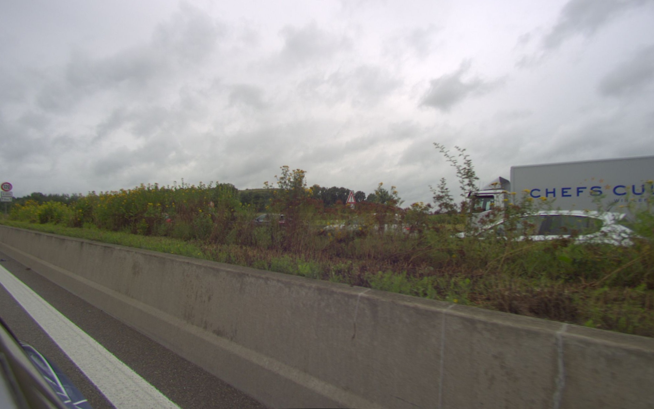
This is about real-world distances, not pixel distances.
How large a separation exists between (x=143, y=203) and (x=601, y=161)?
14590 mm

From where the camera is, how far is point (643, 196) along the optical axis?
2706mm

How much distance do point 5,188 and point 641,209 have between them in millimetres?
39340

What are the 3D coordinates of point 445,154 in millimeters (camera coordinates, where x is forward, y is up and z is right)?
(3536, 490, 1288)

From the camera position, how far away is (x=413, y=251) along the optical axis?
452 centimetres

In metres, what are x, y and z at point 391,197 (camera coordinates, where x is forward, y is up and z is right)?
(4.07, 0.06, 0.83)

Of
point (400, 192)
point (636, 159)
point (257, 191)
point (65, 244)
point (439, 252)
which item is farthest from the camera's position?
point (636, 159)

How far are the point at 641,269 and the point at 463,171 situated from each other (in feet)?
5.16

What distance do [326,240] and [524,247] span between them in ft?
8.99

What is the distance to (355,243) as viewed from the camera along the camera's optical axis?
469 centimetres

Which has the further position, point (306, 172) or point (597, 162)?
point (597, 162)

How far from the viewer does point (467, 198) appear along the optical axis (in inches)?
136

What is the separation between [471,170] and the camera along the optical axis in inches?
132

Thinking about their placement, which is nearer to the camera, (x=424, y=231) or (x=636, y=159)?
(x=424, y=231)

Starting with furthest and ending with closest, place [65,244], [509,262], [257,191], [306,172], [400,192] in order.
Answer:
[65,244] → [257,191] → [306,172] → [400,192] → [509,262]

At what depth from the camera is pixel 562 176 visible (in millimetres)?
12285

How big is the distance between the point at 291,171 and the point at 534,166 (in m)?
11.5

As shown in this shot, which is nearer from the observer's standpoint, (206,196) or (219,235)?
(219,235)

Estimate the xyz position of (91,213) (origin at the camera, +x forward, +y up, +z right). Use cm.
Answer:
(1111, -33, -754)

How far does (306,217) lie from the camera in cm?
543

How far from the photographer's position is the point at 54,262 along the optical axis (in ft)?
24.2

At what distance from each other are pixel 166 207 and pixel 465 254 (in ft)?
24.0

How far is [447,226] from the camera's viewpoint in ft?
11.4
